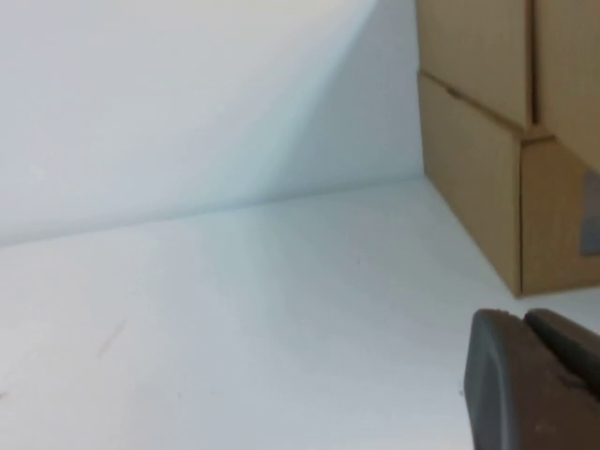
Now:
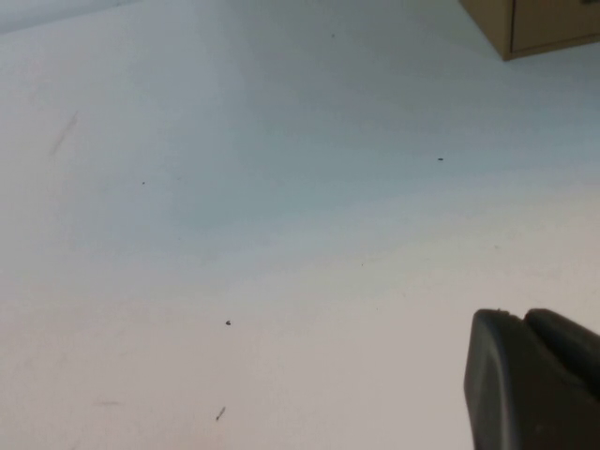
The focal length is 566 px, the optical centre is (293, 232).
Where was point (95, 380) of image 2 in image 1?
out of view
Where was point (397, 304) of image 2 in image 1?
out of view
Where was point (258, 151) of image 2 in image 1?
[280, 380]
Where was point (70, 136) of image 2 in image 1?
[107, 353]
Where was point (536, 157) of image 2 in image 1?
hidden
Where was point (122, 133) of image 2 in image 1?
[154, 353]
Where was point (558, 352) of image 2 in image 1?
on the gripper
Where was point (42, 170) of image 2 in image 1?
[77, 387]
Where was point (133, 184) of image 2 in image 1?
[161, 408]
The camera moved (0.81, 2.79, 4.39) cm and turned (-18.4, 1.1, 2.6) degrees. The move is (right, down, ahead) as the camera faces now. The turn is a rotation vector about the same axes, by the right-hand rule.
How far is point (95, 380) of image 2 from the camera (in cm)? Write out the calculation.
Same point in image 1: out of view, so can't triangulate
Depth by eye: about 27.7 cm
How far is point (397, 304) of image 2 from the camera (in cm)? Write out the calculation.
Same point in image 1: out of view, so can't triangulate
Depth by eye: about 27.7 cm
